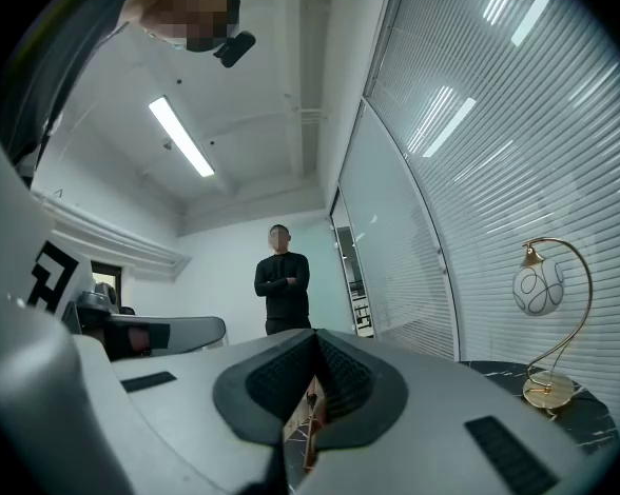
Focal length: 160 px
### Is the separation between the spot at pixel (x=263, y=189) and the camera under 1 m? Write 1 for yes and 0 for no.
0

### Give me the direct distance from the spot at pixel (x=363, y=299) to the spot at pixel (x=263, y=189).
3.02 m.

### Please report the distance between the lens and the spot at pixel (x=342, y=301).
2.57 m.

